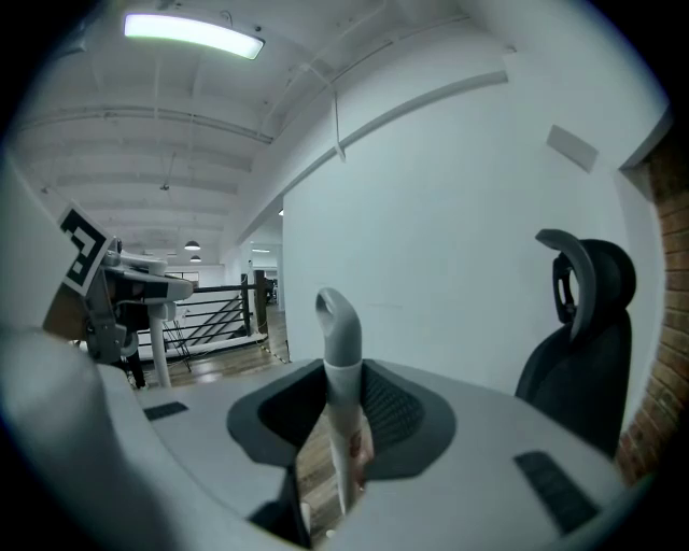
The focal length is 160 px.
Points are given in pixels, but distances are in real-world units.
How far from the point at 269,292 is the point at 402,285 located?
6.22m

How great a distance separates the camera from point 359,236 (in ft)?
3.42

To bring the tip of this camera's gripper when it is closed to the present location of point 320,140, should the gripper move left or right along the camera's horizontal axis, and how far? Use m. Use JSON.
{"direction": "left", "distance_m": 0.227}

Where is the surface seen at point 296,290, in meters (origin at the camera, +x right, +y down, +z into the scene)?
(-0.493, 0.138, 1.589)

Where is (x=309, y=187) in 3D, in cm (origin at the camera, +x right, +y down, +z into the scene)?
(-34.9, -85.4, 143.5)

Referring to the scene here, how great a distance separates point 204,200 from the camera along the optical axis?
3578 mm

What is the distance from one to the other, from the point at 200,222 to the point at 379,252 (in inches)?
263.67

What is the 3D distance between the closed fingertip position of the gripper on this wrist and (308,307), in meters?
1.41

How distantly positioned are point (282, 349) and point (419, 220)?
2485 mm

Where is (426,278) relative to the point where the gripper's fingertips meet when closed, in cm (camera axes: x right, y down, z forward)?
(40.9, -4.4, 65.2)

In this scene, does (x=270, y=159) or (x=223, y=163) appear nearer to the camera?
(x=270, y=159)

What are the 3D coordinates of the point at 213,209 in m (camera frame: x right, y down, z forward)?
(-4.189, -2.129, 4.111)

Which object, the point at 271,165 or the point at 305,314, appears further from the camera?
the point at 271,165

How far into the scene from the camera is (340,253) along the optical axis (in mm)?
1161

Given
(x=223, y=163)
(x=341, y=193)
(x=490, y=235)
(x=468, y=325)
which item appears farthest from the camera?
(x=223, y=163)

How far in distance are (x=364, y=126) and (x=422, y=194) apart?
70.8 centimetres

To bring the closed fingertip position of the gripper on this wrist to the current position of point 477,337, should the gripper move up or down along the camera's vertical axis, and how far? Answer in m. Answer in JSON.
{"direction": "down", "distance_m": 0.222}

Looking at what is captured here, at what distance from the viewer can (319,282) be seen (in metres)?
1.33

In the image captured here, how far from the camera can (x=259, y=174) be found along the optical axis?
7.694ft

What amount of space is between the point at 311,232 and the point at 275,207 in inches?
46.02

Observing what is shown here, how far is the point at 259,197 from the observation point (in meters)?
2.27

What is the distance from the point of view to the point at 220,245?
613.0 centimetres

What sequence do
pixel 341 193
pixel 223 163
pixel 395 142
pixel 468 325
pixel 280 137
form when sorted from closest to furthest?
pixel 468 325 < pixel 395 142 < pixel 341 193 < pixel 280 137 < pixel 223 163

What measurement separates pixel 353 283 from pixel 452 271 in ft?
1.99

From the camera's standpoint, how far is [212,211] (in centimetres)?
408.3

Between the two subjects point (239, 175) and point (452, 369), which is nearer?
point (452, 369)

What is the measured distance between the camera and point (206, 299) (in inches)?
94.17
